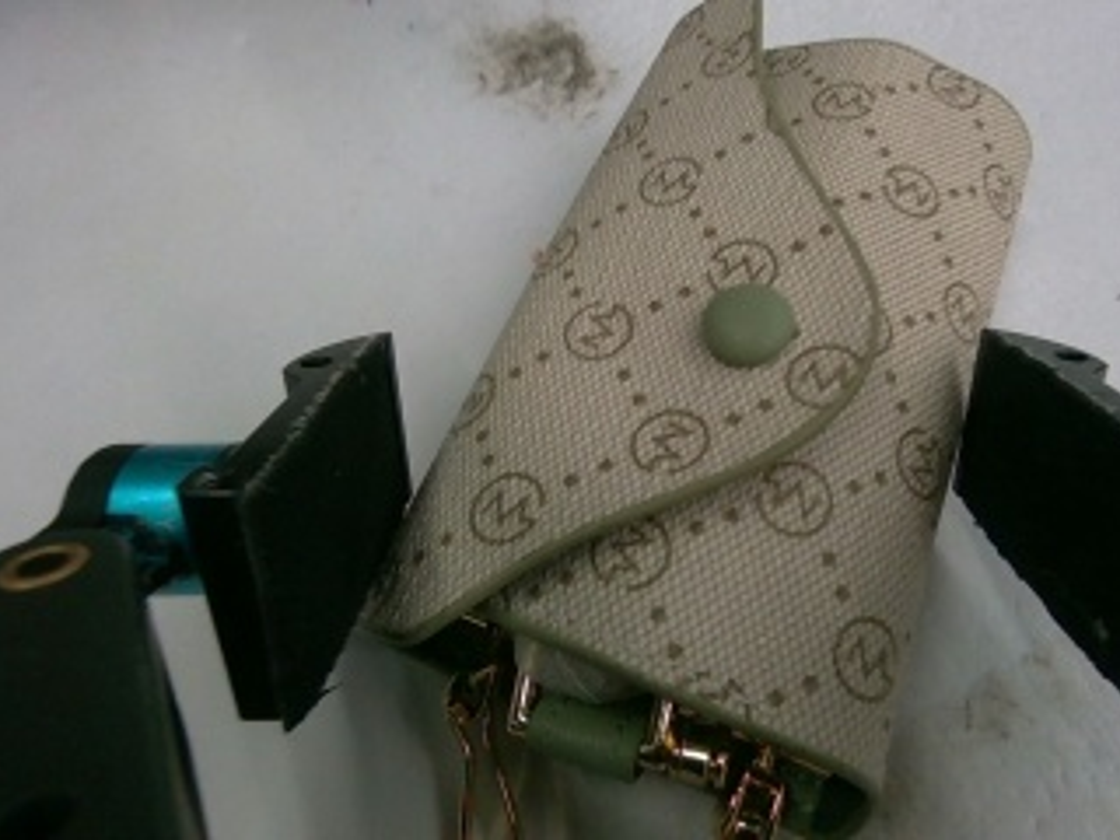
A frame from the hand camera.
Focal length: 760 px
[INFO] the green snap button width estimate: 0.010 meters
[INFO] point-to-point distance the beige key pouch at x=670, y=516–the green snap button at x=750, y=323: 0.022 meters
